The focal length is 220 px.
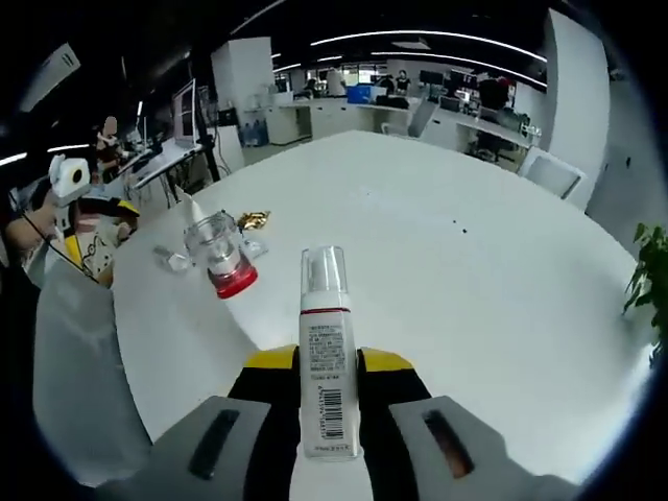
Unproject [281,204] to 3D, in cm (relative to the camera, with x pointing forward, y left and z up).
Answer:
(49.0, 11.5, 10.7)

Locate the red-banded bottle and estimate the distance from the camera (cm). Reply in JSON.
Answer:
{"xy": [222, 255], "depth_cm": 14.0}

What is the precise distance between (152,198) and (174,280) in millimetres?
1549

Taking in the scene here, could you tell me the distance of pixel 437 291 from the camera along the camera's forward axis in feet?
0.921

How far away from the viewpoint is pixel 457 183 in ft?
1.740

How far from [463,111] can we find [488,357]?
4045 mm

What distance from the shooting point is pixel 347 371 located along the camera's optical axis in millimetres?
92

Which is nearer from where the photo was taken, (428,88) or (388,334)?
(388,334)

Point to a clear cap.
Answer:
(326,271)

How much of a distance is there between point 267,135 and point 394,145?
11.662 ft

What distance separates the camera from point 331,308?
0.109m

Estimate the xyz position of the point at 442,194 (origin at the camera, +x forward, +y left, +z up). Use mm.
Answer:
(482, -272, 138)

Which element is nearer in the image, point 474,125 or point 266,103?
point 474,125

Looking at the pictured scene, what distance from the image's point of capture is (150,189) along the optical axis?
126.0 cm

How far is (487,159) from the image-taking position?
8.387ft

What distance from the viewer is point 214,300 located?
11.70 inches

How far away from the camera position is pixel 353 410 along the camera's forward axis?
0.086 metres

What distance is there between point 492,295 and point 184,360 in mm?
447

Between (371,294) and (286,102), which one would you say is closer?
(371,294)
